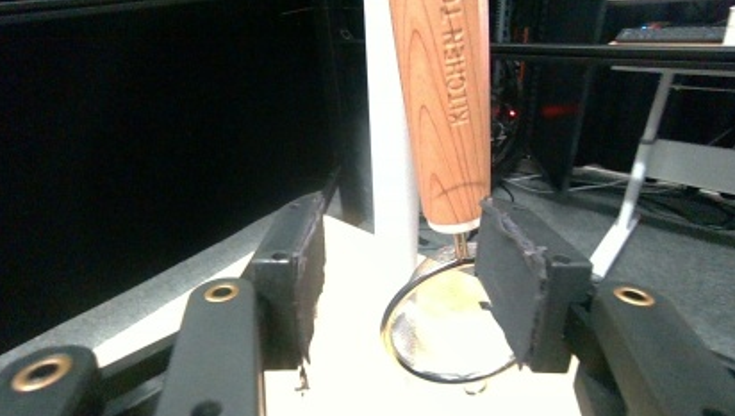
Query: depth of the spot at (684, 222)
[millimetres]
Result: Close to 1460 millimetres.
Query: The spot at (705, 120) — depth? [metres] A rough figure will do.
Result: Approximately 1.38 metres.
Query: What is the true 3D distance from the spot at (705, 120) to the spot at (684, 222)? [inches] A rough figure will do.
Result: 15 inches or so.
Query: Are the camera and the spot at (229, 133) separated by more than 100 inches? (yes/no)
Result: no
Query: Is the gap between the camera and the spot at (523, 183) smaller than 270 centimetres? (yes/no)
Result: yes
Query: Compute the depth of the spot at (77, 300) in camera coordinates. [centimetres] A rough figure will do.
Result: Roughly 122 centimetres from the viewpoint.
